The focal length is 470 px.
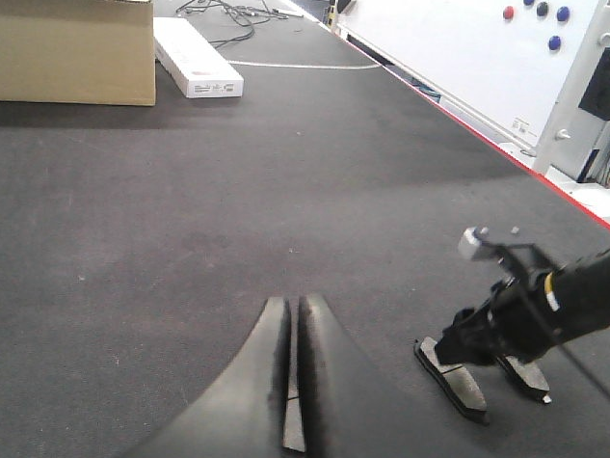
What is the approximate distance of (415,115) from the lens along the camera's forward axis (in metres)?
1.24

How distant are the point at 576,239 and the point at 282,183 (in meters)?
0.52

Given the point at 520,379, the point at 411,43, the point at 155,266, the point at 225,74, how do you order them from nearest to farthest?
1. the point at 520,379
2. the point at 155,266
3. the point at 225,74
4. the point at 411,43

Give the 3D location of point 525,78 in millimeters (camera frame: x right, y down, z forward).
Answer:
(498, -341, 1080)

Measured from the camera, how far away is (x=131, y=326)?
535 mm

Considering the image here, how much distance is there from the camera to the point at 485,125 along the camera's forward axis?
1199mm

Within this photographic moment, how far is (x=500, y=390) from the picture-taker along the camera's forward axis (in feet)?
1.79

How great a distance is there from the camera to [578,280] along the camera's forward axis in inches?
15.19

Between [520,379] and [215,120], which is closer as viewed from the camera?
[520,379]

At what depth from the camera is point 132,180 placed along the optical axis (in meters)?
0.78

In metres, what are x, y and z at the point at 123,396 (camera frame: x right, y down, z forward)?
(-0.175, 0.162, 0.466)

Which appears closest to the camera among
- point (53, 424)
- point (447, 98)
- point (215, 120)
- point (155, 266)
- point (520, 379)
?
point (53, 424)

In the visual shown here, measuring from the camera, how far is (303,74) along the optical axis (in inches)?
54.58

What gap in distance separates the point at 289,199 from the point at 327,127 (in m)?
0.35

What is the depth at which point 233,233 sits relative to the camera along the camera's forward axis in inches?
27.70

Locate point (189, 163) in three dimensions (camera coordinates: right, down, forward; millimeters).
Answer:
(-211, -120, 856)

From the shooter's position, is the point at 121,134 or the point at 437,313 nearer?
the point at 437,313

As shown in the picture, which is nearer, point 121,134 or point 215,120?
point 121,134

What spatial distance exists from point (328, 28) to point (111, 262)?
1.63 meters

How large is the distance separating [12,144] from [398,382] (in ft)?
2.46

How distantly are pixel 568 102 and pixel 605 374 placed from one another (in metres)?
0.62

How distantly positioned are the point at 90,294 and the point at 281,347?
0.54 metres

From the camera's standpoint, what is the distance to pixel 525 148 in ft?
3.57
